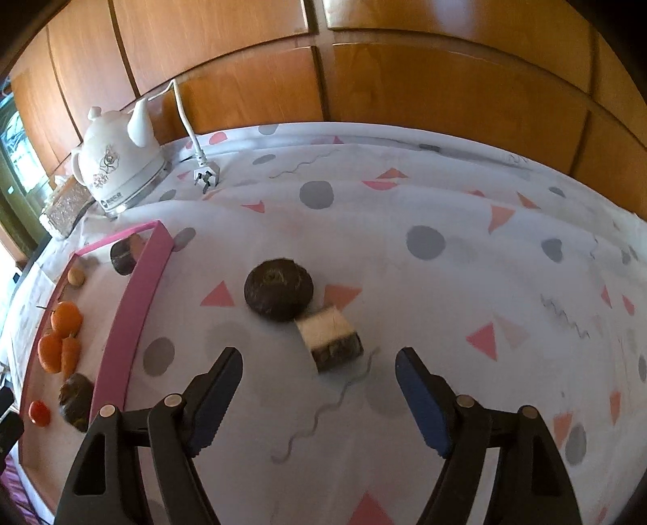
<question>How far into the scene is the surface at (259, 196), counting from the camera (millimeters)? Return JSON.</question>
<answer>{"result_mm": 220}</answer>
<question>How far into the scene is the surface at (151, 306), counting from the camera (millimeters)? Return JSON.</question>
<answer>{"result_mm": 169}</answer>
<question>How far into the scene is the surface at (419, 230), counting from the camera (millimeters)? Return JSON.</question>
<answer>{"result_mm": 180}</answer>
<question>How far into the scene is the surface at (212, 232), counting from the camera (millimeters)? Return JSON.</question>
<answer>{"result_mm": 207}</answer>
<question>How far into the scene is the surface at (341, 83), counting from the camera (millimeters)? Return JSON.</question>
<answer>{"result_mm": 244}</answer>
